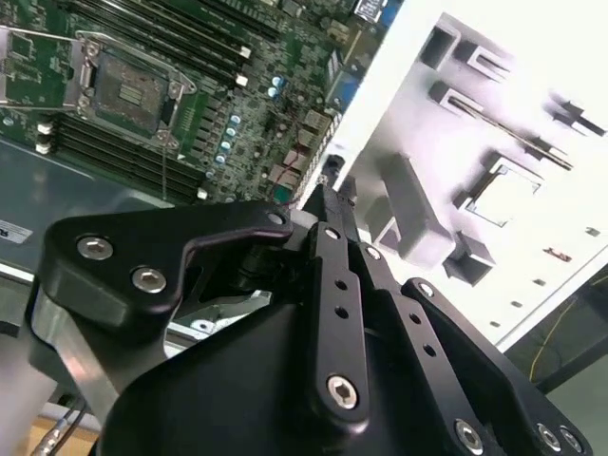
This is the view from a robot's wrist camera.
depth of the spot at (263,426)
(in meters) 0.061 meters
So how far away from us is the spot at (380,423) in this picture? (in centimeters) 6.9 centimeters
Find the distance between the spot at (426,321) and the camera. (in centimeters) 9.8 centimeters
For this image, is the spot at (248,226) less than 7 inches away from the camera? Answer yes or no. Yes
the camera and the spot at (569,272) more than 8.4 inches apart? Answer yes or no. Yes
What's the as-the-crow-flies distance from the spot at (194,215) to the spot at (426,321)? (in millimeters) 66 millimeters
